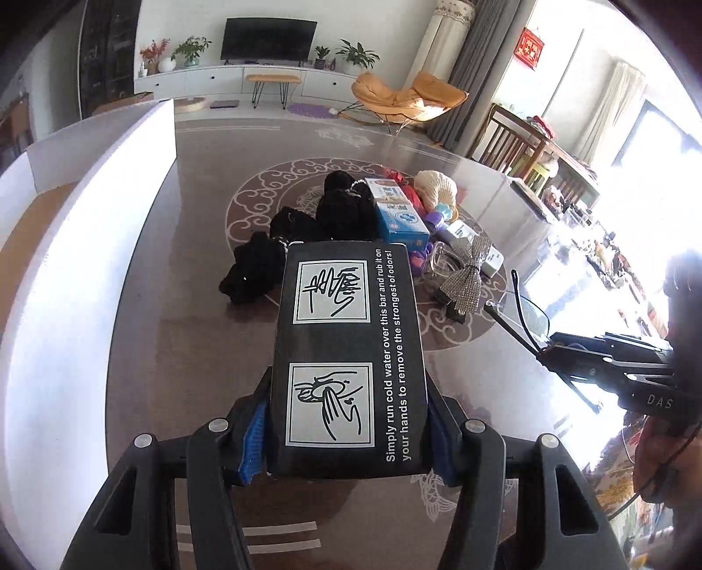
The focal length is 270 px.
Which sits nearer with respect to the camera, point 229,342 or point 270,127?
point 229,342

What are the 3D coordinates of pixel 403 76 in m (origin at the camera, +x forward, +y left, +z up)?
(2.022, -0.621, 2.368)

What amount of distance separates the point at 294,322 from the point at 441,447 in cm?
7.6

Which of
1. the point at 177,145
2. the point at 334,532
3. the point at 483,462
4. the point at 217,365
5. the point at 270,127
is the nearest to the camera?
the point at 483,462

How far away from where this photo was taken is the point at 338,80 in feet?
6.397

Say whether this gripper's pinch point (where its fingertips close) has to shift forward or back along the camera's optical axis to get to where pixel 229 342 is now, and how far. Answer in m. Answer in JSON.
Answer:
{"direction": "forward", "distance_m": 0.055}

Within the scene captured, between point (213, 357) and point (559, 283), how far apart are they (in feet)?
1.768

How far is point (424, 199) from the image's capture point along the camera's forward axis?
35.7 cm

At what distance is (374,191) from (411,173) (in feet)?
0.680

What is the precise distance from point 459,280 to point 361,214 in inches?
4.57

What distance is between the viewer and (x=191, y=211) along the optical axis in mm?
253

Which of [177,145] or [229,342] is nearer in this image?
[229,342]

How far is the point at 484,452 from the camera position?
64 millimetres

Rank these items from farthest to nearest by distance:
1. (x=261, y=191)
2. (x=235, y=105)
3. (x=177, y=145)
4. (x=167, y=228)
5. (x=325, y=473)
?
(x=235, y=105) → (x=177, y=145) → (x=261, y=191) → (x=167, y=228) → (x=325, y=473)

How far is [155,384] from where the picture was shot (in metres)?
0.152

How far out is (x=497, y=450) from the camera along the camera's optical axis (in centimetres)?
6.3

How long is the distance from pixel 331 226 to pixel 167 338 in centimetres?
18.0

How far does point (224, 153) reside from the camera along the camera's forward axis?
1.140 ft

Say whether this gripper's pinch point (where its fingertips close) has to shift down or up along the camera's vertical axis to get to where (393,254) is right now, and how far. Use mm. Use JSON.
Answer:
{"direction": "up", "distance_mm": 59}

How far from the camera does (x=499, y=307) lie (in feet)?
0.948

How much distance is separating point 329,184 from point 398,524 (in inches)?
13.05

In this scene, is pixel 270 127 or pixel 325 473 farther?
pixel 270 127

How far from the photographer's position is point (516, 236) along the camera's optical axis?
42.4 cm

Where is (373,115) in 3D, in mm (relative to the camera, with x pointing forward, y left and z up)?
(1892, -247, 1602)

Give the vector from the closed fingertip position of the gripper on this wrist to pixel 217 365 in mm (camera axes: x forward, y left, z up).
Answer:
(43, 89, -8)

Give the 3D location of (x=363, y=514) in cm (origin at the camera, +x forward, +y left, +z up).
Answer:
(14.1, -1.3, -14.1)

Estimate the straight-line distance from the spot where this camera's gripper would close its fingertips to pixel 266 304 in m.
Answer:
0.108
